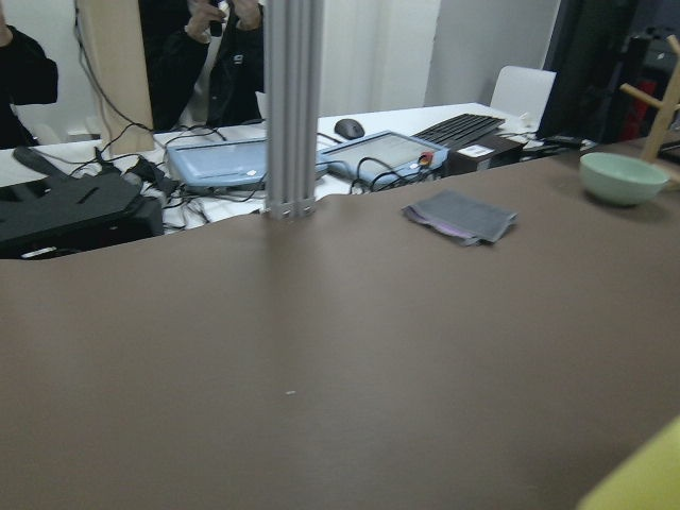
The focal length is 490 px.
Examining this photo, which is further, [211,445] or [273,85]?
[273,85]

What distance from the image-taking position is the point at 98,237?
53.0 centimetres

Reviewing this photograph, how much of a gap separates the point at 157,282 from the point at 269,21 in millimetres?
302

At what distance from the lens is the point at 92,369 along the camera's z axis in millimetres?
366

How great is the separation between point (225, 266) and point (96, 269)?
0.387 feet

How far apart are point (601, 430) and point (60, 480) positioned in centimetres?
35.1

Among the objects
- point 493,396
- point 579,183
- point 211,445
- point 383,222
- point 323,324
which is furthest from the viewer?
point 579,183

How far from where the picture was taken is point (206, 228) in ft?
1.747

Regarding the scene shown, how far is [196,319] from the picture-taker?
1.341 feet

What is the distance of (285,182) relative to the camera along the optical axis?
1.871ft

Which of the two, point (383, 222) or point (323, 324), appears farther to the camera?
point (383, 222)

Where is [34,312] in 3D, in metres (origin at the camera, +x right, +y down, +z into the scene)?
(-0.254, 0.046, 0.409)

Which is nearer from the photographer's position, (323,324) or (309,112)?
(323,324)

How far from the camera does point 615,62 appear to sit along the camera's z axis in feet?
3.008

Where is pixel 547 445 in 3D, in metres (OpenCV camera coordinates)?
(0.136, 0.124, 0.325)

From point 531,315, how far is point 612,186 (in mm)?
340

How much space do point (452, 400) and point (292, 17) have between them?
16.85 inches

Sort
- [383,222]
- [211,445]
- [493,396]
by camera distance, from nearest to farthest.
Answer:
[211,445], [493,396], [383,222]

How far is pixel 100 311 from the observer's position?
1.352 feet

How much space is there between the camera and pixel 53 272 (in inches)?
17.79

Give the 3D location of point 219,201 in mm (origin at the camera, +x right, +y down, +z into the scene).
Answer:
(-200, -93, 817)

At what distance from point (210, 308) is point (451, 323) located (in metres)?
0.203

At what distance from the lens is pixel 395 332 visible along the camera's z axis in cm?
40.5
